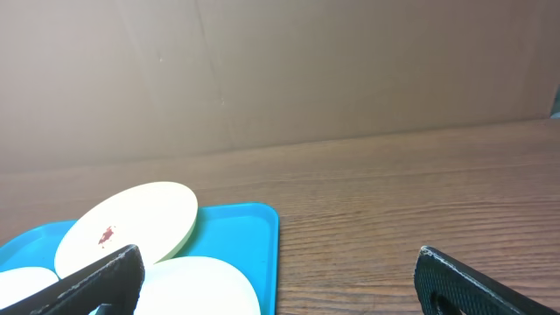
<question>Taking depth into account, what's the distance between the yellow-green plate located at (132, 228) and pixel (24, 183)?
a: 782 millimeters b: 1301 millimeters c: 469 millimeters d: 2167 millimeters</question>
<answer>c</answer>
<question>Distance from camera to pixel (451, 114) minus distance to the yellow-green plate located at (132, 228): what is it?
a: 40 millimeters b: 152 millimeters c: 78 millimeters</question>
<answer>b</answer>
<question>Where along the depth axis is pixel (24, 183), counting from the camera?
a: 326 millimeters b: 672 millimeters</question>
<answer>b</answer>
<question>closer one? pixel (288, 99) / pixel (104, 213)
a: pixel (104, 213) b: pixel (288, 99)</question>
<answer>a</answer>
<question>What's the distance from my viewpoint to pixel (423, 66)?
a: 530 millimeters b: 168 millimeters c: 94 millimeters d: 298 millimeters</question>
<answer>a</answer>
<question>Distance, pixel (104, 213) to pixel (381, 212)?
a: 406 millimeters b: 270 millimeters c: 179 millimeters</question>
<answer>a</answer>
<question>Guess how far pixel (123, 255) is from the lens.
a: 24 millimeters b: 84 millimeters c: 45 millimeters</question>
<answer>b</answer>
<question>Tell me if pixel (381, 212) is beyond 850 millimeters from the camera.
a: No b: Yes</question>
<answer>a</answer>
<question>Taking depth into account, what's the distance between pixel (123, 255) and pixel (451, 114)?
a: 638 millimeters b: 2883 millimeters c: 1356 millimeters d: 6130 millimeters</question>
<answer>a</answer>
